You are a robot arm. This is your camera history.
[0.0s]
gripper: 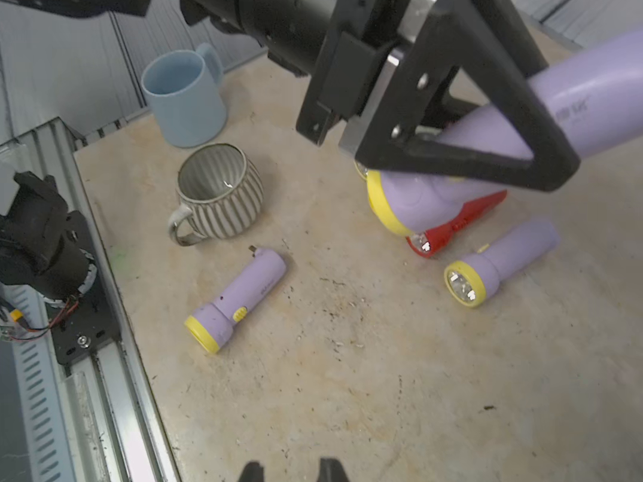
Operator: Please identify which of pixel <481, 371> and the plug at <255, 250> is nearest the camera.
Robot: pixel <481, 371>
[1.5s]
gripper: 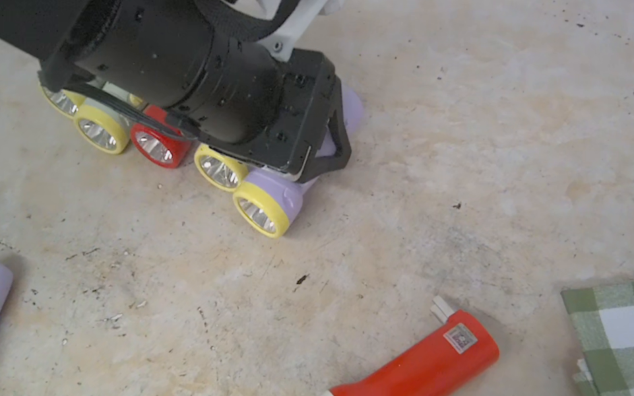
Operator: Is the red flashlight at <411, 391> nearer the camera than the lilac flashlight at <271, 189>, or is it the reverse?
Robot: the red flashlight
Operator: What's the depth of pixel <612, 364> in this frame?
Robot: approx. 26.3 cm
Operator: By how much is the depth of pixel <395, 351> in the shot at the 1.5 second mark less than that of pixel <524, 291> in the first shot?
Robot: 13.2 cm
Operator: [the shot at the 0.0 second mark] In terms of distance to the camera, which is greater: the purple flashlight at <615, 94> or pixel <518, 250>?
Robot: pixel <518, 250>
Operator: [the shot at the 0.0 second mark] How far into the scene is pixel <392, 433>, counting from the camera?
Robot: approx. 37.1 cm
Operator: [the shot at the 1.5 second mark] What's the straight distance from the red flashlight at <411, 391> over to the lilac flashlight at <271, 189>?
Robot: approx. 15.9 cm
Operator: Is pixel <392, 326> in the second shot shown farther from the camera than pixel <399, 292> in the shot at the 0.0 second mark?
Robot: no
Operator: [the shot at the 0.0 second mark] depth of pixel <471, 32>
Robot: approx. 14.3 cm
